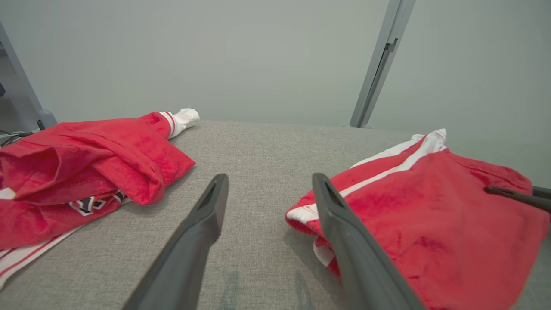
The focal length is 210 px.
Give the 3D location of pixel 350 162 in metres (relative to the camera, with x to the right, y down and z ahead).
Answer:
(0.101, -0.004, 0.287)

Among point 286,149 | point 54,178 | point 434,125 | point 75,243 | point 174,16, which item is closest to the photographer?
point 54,178

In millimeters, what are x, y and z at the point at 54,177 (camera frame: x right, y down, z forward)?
(-154, 8, 139)

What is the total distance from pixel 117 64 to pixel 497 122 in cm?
125.8

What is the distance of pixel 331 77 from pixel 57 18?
721mm

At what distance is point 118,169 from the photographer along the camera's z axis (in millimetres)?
175

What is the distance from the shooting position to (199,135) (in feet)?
1.07

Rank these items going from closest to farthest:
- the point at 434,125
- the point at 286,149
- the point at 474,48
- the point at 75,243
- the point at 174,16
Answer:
the point at 75,243, the point at 286,149, the point at 174,16, the point at 474,48, the point at 434,125

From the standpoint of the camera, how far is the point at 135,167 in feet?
0.60

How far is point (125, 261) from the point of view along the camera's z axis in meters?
0.16

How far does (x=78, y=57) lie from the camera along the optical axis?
535 millimetres

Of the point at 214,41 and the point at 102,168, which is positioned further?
the point at 214,41

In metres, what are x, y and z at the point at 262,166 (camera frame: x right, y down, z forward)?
(-0.016, 0.002, 0.262)

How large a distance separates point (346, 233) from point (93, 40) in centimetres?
74.6

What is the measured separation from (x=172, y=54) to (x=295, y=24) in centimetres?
33.2

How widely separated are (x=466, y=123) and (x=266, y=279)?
3.059 feet

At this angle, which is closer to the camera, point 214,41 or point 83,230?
point 83,230

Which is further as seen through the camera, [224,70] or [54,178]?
[224,70]

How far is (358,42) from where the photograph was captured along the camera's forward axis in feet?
1.85

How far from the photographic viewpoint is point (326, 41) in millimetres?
558

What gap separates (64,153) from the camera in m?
0.14

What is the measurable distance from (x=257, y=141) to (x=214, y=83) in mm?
381

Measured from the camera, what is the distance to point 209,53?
1.831 ft
